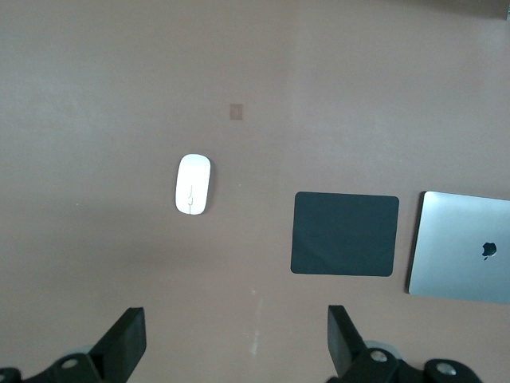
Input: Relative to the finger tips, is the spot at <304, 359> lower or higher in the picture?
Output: lower
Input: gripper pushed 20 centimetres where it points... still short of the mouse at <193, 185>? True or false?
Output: true
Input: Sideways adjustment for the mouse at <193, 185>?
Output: left 11.0 centimetres
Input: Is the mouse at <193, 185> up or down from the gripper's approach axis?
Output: up
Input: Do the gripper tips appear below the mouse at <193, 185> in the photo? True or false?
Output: true
